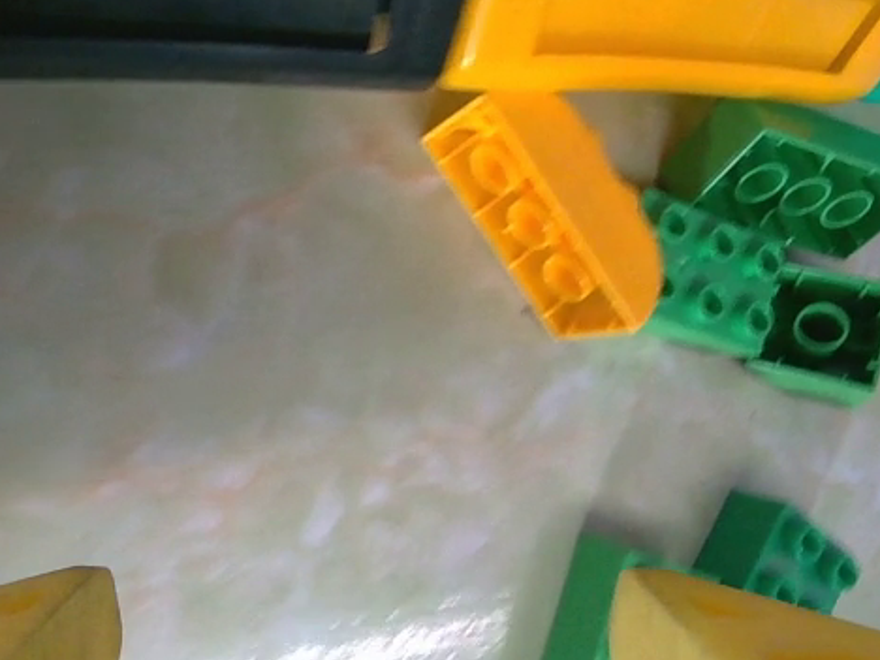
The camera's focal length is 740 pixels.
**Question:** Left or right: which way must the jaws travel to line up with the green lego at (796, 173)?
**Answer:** right

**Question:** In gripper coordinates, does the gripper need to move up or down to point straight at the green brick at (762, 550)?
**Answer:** down

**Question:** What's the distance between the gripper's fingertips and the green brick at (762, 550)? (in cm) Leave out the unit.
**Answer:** 15.1

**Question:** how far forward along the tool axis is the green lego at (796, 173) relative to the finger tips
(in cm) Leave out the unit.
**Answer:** 12.5

